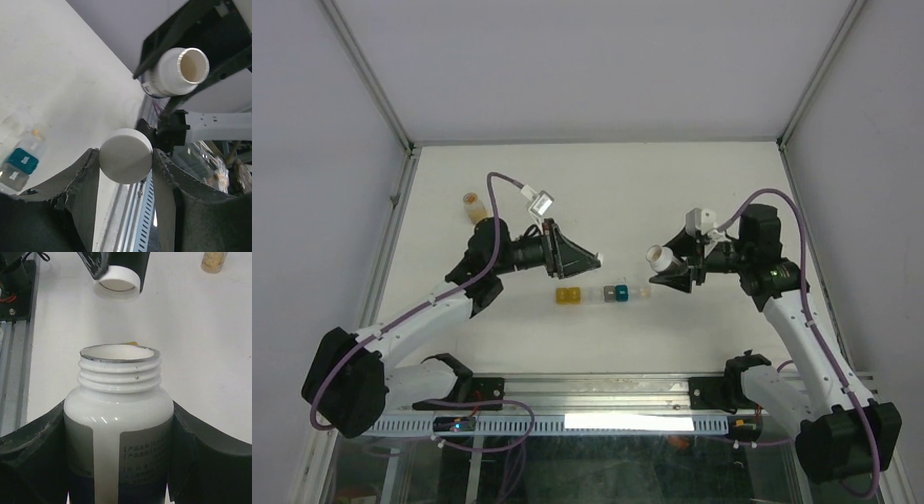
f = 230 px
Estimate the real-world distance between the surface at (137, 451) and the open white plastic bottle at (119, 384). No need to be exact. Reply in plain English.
Straight-line distance, the surface at (137, 451) to the open white plastic bottle at (119, 384): 3 cm.

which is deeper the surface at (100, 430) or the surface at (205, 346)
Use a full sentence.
Of the surface at (100, 430) and the surface at (205, 346), the one sitting further away is the surface at (205, 346).

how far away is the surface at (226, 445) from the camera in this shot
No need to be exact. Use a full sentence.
The photo places the surface at (226, 445) at a depth of 7 cm.

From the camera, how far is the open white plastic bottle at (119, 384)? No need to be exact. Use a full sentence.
The camera's distance to the open white plastic bottle at (119, 384) comes out to 9 cm.

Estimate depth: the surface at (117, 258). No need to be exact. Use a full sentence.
Seen from the camera, the surface at (117, 258) lies at a depth of 22 cm.

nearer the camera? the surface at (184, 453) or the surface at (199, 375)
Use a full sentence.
Of the surface at (184, 453) and the surface at (199, 375), the one in front from the camera's view is the surface at (184, 453).

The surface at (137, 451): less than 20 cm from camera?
yes

